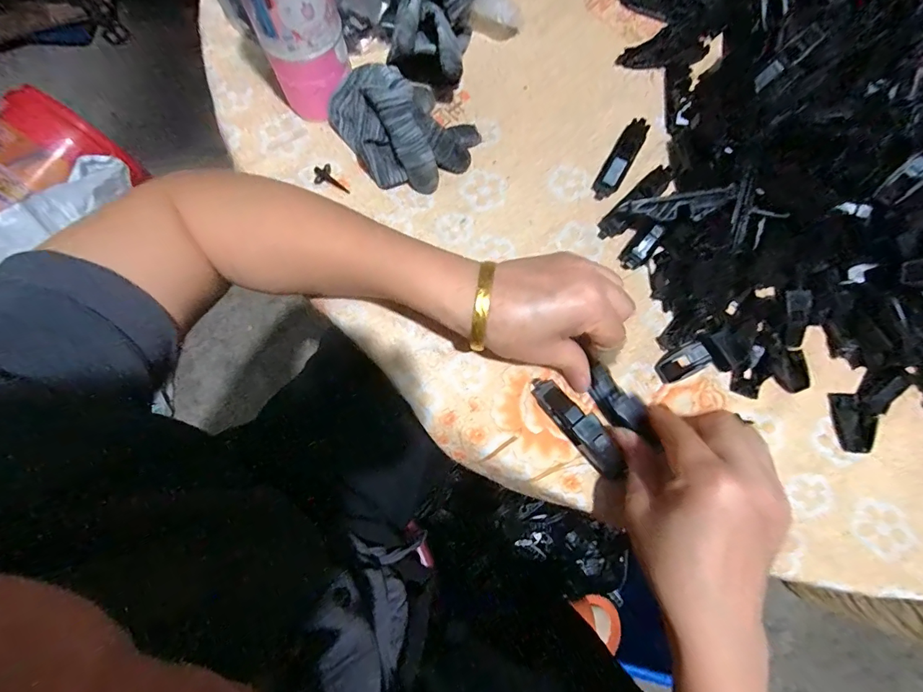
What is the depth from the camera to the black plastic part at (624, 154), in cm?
34.0
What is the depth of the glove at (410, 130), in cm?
32.4
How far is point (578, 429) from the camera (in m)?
0.270
